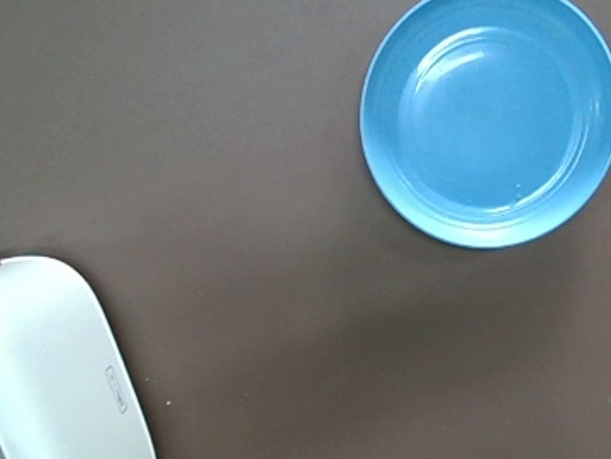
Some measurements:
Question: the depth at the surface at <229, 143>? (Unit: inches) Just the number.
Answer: 20.6

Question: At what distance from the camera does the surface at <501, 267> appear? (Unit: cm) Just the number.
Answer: 53.0

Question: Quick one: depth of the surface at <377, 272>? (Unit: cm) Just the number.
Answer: 53.5

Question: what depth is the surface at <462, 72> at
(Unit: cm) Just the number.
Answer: 50.2

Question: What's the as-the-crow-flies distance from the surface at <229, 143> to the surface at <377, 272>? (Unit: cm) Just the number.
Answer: 15.6

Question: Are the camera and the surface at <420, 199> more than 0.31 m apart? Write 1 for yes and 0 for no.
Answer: 1

